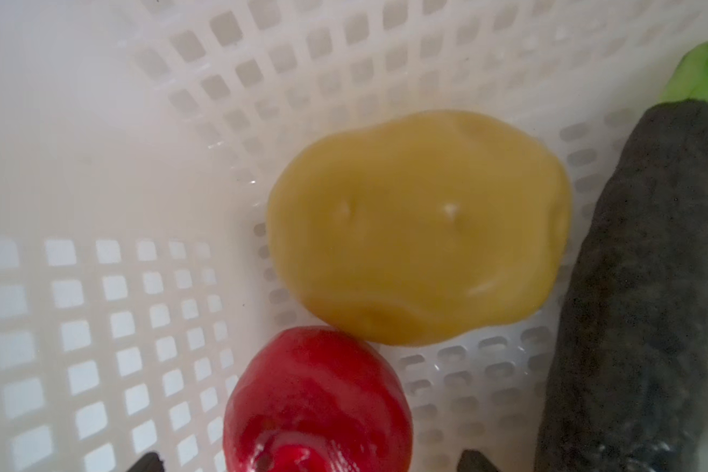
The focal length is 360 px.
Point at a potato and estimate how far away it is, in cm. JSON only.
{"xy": [418, 226], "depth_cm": 9.6}
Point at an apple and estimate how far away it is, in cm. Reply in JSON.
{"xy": [313, 400], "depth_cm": 10.1}
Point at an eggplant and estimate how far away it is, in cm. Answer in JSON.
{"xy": [630, 345], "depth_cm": 10.3}
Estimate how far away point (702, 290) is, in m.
0.103
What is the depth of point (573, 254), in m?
0.135
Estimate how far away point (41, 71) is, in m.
0.080
